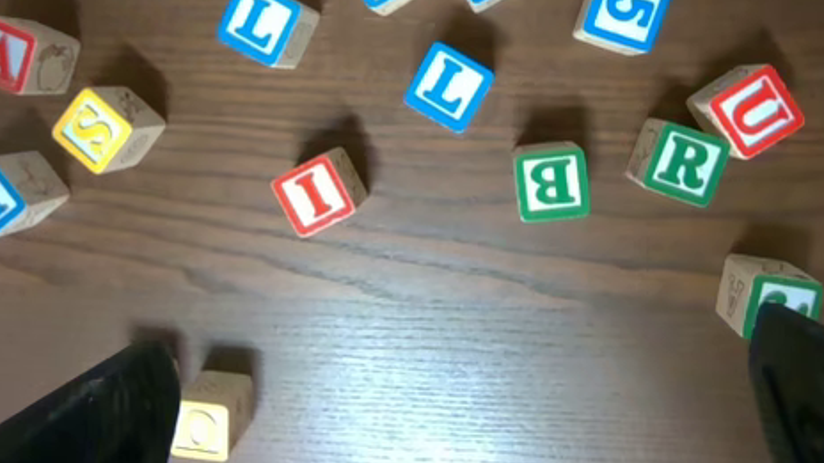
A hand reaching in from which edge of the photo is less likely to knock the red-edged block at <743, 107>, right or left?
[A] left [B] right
[A] left
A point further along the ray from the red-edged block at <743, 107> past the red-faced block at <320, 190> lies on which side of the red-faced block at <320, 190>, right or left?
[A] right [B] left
[B] left
